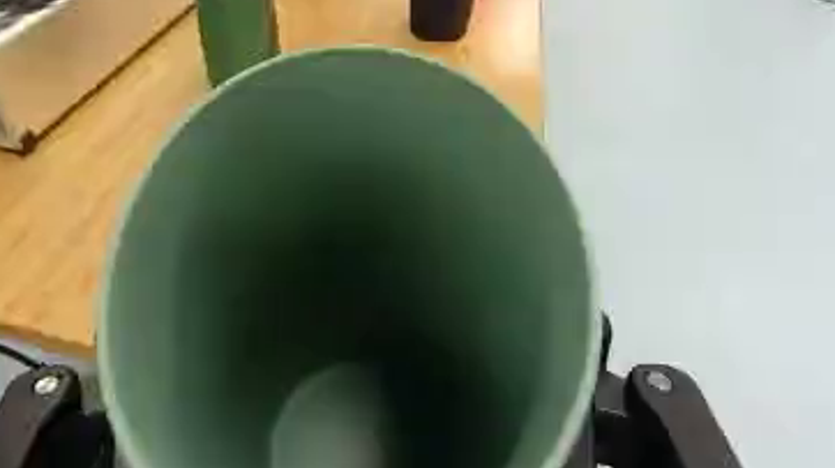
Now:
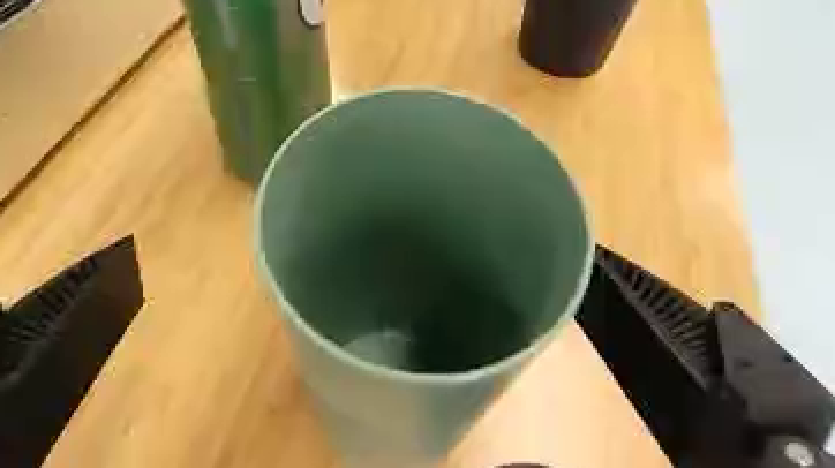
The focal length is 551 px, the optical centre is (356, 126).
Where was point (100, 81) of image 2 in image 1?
[126, 48]
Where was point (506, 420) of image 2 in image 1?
hidden
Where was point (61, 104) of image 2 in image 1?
[102, 57]
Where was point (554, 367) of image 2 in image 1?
hidden
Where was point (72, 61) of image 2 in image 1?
[111, 29]
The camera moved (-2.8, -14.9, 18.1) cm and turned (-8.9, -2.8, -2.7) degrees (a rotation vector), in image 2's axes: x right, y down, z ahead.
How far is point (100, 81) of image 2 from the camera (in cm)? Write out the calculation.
In image 1: (126, 48)
Lens distortion: small
Without the rotation = (126, 48) rotated by (8.9, 2.8, 2.7) degrees = (155, -50)
Parallax in y = -50 - 81 = -131 px
Pixels from centre = -50 - 126 = -176 px
Depth = (focal length * move down - pixels from centre * move ahead) / parallax = (551 * (-14.9) - (-176) * 18.1) / (-131) = (-8209.9 - (-3185.6)) / (-131) = -5024.3 / (-131) = 38.4 cm
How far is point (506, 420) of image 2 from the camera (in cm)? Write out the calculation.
In image 1: hidden, so can't triangulate
Depth by eye ~ 26.0 cm
